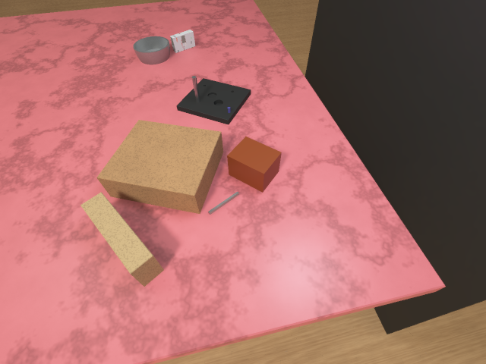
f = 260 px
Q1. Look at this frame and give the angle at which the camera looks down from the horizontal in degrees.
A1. Approximately 52 degrees.

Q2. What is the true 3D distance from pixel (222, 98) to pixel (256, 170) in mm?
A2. Approximately 253 mm.

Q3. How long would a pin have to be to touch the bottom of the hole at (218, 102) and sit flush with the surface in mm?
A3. Approximately 9 mm.

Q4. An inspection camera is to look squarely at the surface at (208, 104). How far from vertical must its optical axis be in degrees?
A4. Approximately 0 degrees.

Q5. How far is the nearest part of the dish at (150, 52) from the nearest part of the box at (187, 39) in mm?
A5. Approximately 10 mm.

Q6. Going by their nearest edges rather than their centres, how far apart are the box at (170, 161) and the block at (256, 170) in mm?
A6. Approximately 24 mm.

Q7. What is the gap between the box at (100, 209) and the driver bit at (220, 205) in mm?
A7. Approximately 102 mm.

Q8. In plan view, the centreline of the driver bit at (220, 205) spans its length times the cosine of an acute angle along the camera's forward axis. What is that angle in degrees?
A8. Approximately 51 degrees.

